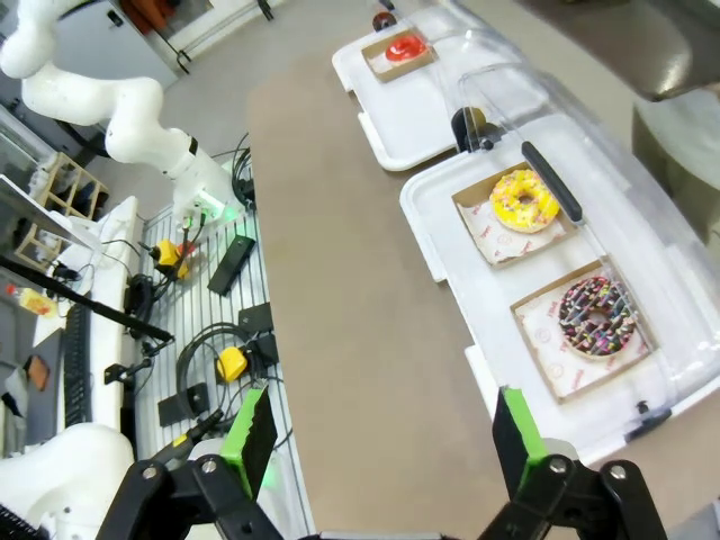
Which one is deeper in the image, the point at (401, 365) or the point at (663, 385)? the point at (401, 365)
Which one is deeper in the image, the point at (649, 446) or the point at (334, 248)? the point at (334, 248)
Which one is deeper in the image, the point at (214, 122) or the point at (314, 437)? the point at (214, 122)
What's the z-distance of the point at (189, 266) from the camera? about 38.5 inches
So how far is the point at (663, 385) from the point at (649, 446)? about 2.8 inches
